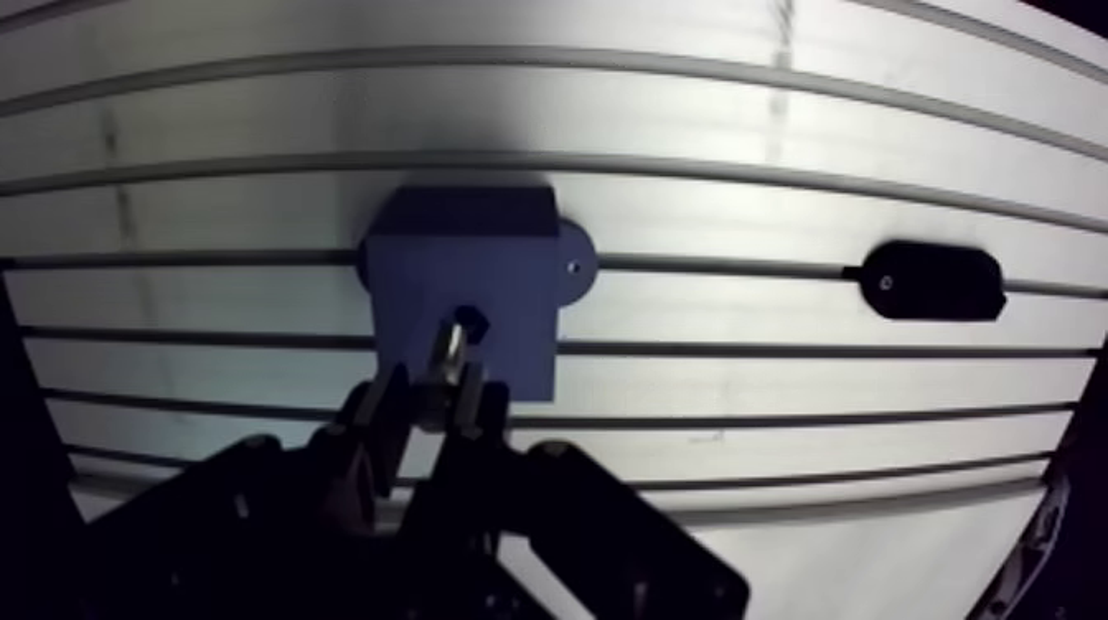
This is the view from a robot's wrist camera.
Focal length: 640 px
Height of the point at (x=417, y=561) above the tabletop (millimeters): 229
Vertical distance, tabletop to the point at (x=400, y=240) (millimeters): 68
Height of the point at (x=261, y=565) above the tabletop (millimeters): 232
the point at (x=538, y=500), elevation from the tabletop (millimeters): 197
